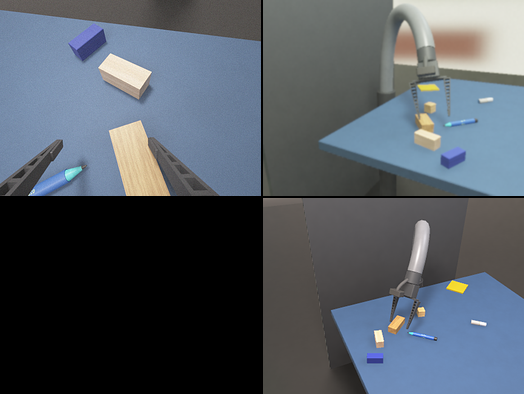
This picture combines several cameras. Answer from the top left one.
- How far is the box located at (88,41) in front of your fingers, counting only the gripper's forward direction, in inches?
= 4
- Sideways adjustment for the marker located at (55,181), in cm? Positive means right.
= -6
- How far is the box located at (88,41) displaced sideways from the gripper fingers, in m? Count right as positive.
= -0.03
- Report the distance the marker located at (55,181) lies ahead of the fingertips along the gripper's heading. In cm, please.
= 1
